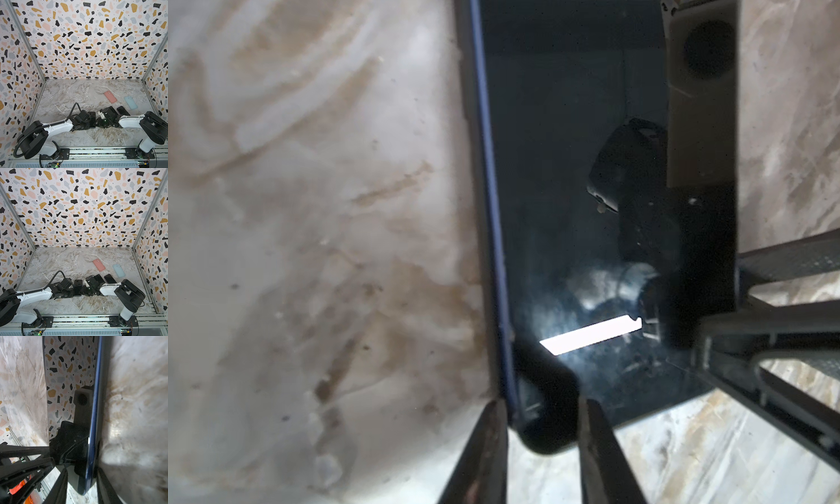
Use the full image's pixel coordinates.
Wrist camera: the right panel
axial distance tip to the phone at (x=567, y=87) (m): 0.04
